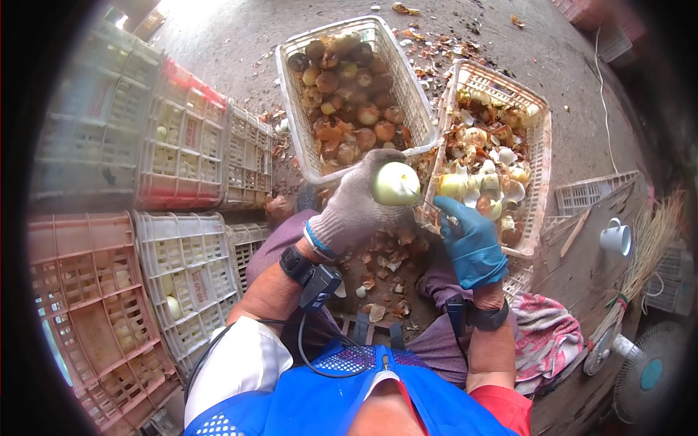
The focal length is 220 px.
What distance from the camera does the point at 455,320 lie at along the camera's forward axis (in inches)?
12.16

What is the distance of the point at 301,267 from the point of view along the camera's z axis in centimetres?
28.8

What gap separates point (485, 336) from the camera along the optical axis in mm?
274

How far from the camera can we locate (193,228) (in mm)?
385

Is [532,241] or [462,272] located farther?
[532,241]

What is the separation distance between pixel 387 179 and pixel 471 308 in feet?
0.73

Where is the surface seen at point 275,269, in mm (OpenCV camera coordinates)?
(-131, 63, 293)

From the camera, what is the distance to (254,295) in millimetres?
283

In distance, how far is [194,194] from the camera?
392 millimetres

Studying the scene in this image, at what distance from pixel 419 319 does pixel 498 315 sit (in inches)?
21.71

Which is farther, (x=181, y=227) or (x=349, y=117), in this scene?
(x=349, y=117)

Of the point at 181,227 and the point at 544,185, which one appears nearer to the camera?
the point at 181,227

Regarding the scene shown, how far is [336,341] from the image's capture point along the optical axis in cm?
38.5

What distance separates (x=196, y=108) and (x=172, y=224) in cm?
28.5

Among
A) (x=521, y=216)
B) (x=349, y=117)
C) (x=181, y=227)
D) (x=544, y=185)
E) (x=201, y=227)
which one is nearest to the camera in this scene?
(x=181, y=227)

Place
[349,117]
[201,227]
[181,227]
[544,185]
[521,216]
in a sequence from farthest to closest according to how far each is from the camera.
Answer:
[349,117], [521,216], [544,185], [201,227], [181,227]

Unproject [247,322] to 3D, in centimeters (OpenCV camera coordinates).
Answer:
(-15.5, 12.5, 23.6)

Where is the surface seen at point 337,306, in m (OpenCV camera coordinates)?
(-0.115, 0.304, 0.790)

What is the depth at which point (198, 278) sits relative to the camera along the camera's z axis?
1.246ft

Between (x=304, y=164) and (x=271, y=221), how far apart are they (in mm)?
305

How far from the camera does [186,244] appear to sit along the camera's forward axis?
35.8cm

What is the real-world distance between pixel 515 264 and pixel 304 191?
71.8cm

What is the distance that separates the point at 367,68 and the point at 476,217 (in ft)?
2.17
